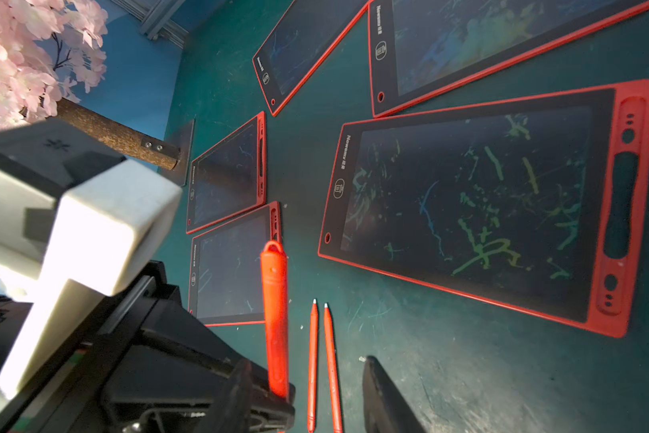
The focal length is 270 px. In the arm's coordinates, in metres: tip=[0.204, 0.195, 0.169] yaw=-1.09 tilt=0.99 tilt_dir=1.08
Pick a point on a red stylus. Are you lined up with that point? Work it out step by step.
Red stylus: pixel (315, 316)
Going straight down, the gripper lands at: (437, 342)
Error right in the picture: about -0.119 m
Error up in the picture: about 0.017 m
Picture right, in the arm's axes = (cos(yaw), sin(yaw)) = (cos(-1.09), sin(-1.09)) = (0.462, -0.887)
Picture up, in the arm's axes = (-sin(yaw), cos(yaw)) = (0.887, 0.462)
Move = error right * picture right + error up * picture up = -0.119 * (0.462, -0.887) + 0.017 * (0.887, 0.462) = (-0.040, 0.113) m
Goal = tip + move = (0.204, 0.195) + (-0.040, 0.113) = (0.164, 0.308) m
Length of the move = sqrt((-0.040)^2 + 0.113^2) = 0.120 m
Lined up (within 0.02 m)? 0.120 >= 0.02, so no
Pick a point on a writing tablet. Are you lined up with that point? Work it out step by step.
Writing tablet: pixel (488, 202)
Going straight down, the gripper lands at: (437, 342)
Error right in the picture: about 0.050 m
Error up in the picture: about 0.096 m
Picture right, in the arm's axes = (cos(yaw), sin(yaw)) = (cos(-1.09), sin(-1.09)) = (0.462, -0.887)
Picture up, in the arm's axes = (-sin(yaw), cos(yaw)) = (0.887, 0.462)
Move = error right * picture right + error up * picture up = 0.050 * (0.462, -0.887) + 0.096 * (0.887, 0.462) = (0.108, 0.000) m
Goal = tip + move = (0.204, 0.195) + (0.108, 0.000) = (0.312, 0.195) m
Length of the move = sqrt(0.108^2 + 0.000^2) = 0.108 m
Lined up (within 0.02 m)? 0.108 >= 0.02, so no
